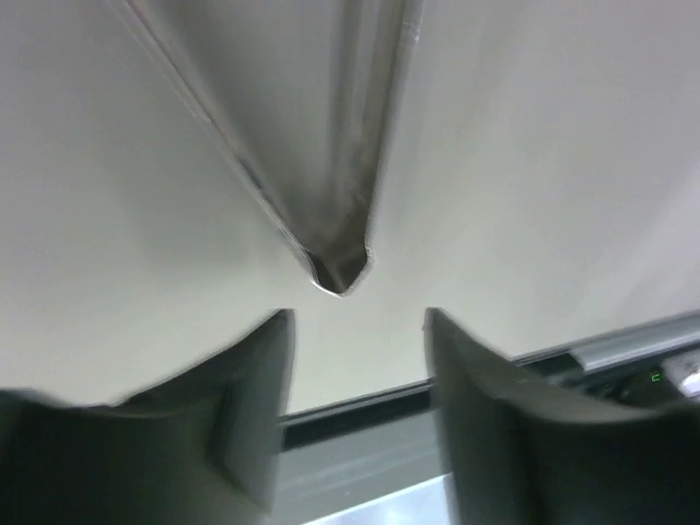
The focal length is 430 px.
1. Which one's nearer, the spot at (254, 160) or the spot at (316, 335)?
spot at (254, 160)
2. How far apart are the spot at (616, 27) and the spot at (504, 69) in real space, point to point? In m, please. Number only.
0.046
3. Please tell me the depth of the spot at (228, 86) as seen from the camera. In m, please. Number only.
0.119
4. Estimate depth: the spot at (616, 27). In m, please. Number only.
0.152
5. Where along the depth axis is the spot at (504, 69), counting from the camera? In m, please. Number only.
0.147
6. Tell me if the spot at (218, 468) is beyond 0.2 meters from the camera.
No.
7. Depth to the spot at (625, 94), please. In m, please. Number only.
0.175
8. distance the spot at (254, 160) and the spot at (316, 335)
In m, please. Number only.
0.098
